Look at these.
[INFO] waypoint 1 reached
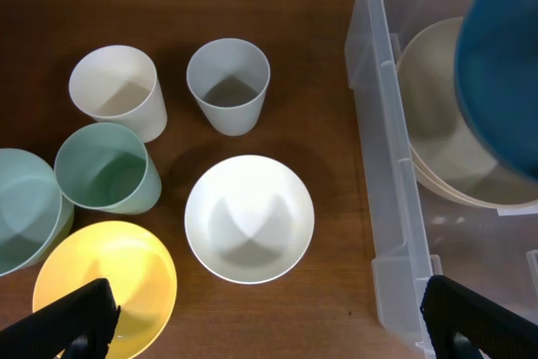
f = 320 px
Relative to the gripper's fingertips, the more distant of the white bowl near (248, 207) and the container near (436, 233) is the container.
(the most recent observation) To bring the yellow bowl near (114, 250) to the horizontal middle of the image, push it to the right.
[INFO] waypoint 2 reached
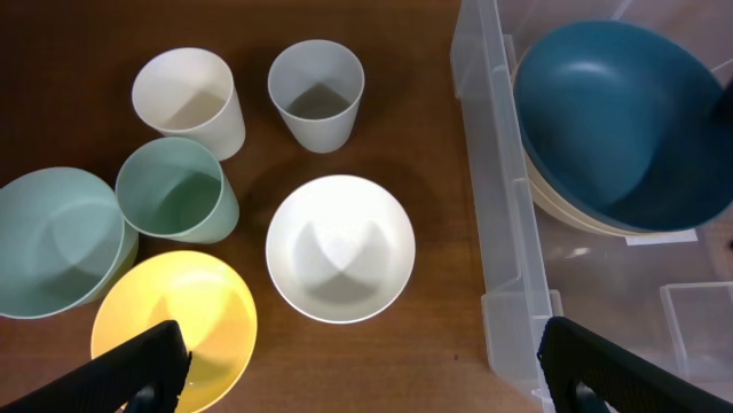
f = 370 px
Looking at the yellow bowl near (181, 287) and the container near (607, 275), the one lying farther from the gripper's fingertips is the container.
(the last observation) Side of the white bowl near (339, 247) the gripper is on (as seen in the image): right
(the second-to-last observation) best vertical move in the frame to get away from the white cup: down
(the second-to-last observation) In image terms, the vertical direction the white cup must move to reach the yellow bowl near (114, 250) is down.
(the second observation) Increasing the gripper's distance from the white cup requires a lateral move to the right.
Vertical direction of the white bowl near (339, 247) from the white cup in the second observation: down
